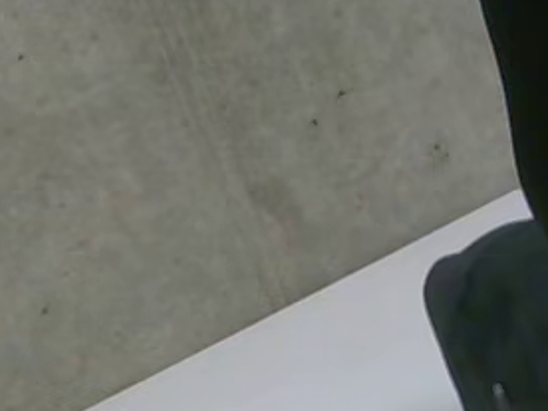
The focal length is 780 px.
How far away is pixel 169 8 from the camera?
709 mm

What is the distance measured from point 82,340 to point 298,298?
8.43 inches

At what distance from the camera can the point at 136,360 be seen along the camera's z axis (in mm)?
728

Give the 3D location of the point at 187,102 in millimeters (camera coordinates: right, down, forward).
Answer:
(-81, -97, 723)

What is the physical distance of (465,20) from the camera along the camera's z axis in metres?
0.820

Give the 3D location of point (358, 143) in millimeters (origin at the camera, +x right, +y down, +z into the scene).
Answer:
(82, -62, 790)

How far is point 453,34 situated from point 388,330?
0.329m

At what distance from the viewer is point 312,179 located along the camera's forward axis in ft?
2.545

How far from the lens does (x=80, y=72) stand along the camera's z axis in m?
0.685

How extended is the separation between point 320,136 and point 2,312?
1.130 ft

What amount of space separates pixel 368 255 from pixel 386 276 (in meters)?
0.043

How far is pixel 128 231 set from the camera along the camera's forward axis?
0.714 m

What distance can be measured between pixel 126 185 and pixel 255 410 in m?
0.236

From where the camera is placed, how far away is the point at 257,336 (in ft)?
2.419

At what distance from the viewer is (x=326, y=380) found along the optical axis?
623 mm

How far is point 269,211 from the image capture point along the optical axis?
763 millimetres

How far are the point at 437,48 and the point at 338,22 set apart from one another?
0.367 feet

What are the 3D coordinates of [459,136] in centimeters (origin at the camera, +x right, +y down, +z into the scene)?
(18.7, -7.2, 82.9)
